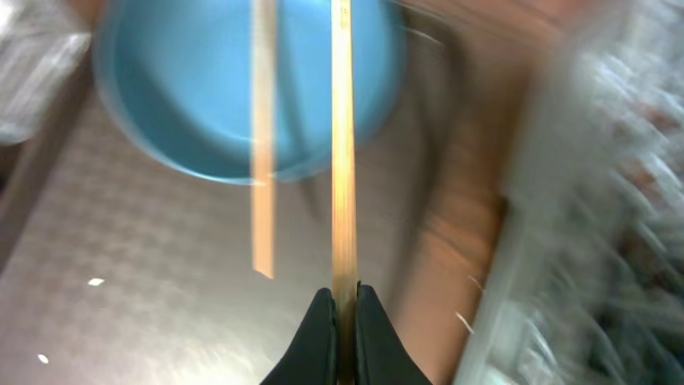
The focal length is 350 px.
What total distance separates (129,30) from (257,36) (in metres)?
0.093

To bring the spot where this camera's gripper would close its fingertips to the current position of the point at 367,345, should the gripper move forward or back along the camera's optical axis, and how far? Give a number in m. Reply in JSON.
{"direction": "back", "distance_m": 0.029}

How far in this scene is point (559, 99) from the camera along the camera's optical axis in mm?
280

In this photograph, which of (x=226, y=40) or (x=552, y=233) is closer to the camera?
(x=552, y=233)

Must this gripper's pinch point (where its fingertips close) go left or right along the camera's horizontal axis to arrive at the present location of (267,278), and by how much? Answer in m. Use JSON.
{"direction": "left", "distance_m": 0.054}

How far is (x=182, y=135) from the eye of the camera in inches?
10.48

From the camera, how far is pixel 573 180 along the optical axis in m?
0.271

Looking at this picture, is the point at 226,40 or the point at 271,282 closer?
the point at 271,282

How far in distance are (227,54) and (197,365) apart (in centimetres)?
24.3

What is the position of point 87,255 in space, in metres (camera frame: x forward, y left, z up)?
(0.260, 0.191, -0.049)

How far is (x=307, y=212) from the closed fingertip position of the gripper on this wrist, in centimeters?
17.9

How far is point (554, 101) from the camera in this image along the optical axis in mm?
282

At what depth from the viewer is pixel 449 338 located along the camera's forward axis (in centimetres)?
25.8

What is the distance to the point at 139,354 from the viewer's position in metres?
0.250

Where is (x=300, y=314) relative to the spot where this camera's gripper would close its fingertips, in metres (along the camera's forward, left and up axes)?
(0.163, 0.028, -0.058)

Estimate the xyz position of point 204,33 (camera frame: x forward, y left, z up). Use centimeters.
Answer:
(28.6, 11.1, 13.1)

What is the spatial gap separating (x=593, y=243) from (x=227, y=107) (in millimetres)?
305

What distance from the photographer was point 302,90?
283 millimetres

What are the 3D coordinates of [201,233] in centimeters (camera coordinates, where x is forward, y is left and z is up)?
(26.6, 10.6, -3.3)

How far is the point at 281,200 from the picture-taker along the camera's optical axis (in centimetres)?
27.2

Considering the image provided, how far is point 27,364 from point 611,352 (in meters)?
0.419

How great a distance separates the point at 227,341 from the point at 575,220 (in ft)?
0.916

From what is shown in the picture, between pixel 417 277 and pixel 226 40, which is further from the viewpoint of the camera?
pixel 226 40

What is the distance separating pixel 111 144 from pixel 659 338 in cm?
43.6

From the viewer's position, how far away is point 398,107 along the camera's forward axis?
0.289 m
